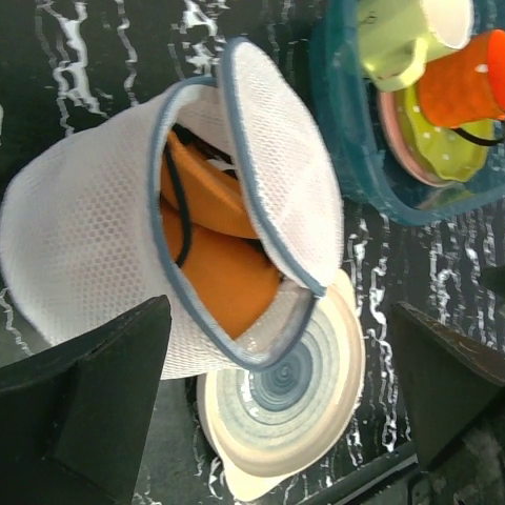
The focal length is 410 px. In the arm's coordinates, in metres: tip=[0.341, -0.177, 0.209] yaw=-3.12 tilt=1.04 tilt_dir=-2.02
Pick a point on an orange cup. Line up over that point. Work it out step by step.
Orange cup: at (476, 83)
Going straight down, the gripper lands at: (120, 281)
Offset right in the picture: about 0.319 m
Offset up in the picture: about 0.204 m
Picture right, in the arm's axes = (cos(yaw), sin(yaw)) = (cos(-3.12), sin(-3.12)) = (-1.000, -0.022)
Picture up, in the arm's axes = (-sin(yaw), cos(yaw)) = (0.022, -1.000)
Move = offset right * picture right + offset up * picture up = 0.319 * (-1.000, -0.022) + 0.204 * (0.022, -1.000) = (-0.315, -0.211) m
New position = tip + move = (0.341, -0.177) + (-0.315, -0.211) = (0.026, -0.388) m
Distance to move = sqrt((-0.315)^2 + (-0.211)^2) = 0.379 m
Already lined up (within 0.02 m)? 0.379 >= 0.02, so no
